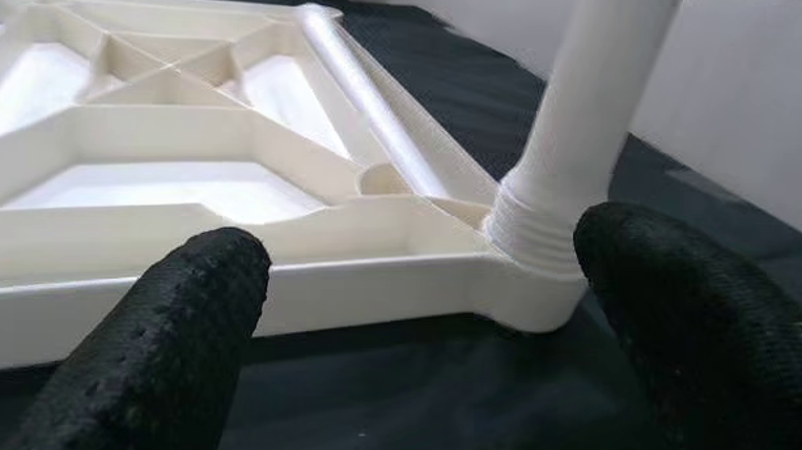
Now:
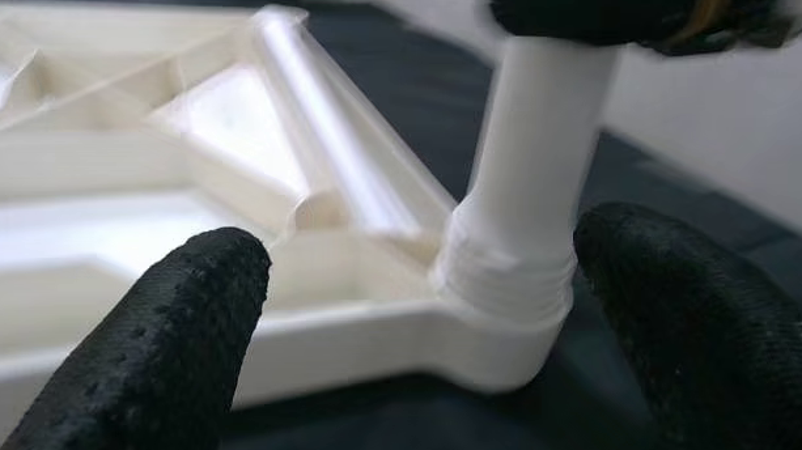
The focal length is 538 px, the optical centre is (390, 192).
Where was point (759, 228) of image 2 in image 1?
[788, 237]
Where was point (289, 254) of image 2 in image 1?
[353, 214]
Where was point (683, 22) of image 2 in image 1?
moved
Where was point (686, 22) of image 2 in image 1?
moved
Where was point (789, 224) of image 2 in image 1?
out of view
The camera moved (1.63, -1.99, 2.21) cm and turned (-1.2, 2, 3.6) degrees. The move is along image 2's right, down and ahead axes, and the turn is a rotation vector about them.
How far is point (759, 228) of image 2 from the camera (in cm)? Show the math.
Match in image 1: (788, 237)
Lens distortion: small
With the camera's turn undone = (788, 237) rotated by (1.2, -2, -3.6) degrees = (761, 201)
Shift in y = 201 - 228 = -27 px
Pixels from centre = 201 - 192 = 9 px
Depth = (focal length · move down - pixels from centre · move ahead) / shift = (538 · (-1.99) - 9 · 2.21) / (-27) = (-1070.62 - 19.89) / (-27) = -1090.51 / (-27) = 40.4 cm
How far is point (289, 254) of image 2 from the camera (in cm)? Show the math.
Match in image 1: (353, 214)
Lens distortion: small
With the camera's turn undone = (353, 214) rotated by (1.2, -2, -3.6) degrees = (335, 206)
Shift in y = 206 - 254 = -48 px
Pixels from centre = 206 - 192 = 14 px
Depth = (focal length · move down - pixels from centre · move ahead) / shift = (538 · (-1.99) - 14 · 2.21) / (-48) = (-1070.62 - 30.94) / (-48) = -1101.56 / (-48) = 22.9 cm
